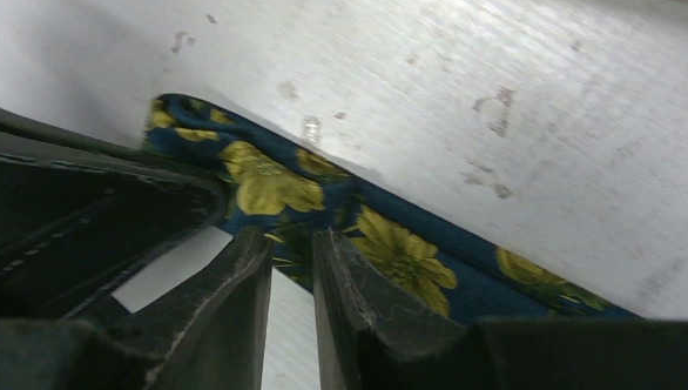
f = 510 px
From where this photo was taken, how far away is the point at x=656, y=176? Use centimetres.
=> 14.9cm.
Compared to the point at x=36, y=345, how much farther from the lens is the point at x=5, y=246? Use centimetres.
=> 10.0cm.
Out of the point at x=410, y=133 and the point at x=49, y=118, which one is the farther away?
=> The point at x=49, y=118.
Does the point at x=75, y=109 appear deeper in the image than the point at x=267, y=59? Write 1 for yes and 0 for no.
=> 1
